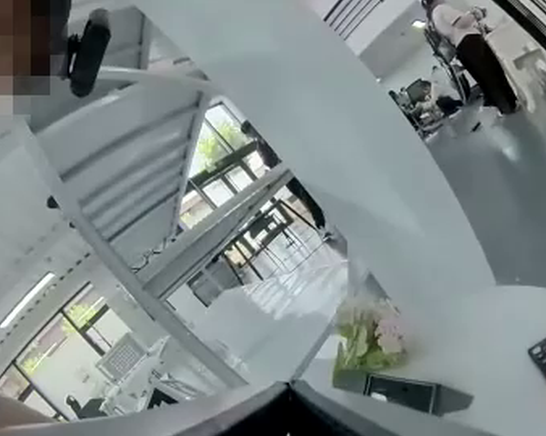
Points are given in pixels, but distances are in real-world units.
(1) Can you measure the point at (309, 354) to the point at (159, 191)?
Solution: Roughly 117.1 centimeters in a straight line.
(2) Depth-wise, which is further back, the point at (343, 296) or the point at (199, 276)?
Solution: I'd go with the point at (199, 276).
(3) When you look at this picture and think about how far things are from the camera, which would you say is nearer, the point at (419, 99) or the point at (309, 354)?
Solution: That would be the point at (309, 354).
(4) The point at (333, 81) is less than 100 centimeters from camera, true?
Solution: yes
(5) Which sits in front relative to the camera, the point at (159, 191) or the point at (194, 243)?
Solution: The nearer one is the point at (194, 243).
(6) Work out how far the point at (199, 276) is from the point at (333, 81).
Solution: About 463.9 centimeters, straight-line.
